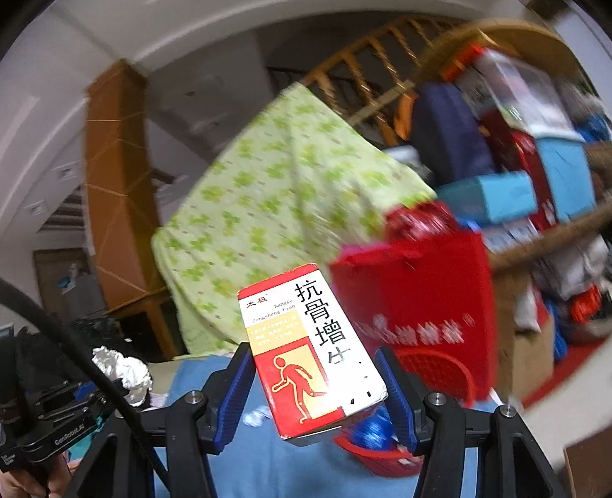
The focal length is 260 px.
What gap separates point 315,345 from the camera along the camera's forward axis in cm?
10.0

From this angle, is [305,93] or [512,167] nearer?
[512,167]

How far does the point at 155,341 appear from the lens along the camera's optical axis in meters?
1.14

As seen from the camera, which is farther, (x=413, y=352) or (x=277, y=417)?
(x=413, y=352)

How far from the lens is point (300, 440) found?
0.261 feet

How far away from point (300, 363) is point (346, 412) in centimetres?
2.8

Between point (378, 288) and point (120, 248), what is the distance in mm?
1364

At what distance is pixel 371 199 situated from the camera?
80.3 cm

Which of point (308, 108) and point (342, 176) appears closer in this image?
point (342, 176)

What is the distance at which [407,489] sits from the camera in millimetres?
232

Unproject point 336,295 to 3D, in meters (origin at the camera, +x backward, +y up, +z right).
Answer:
(-0.575, -0.106, 0.069)

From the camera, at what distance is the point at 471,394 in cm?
25.3

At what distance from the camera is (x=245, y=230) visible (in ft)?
4.34

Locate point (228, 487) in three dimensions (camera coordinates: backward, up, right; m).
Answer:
(-0.305, -0.444, -0.156)

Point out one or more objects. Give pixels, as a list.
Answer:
- red basket (395, 444)

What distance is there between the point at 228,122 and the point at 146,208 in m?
2.54

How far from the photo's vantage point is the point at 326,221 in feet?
3.37

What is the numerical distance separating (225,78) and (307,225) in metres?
2.44
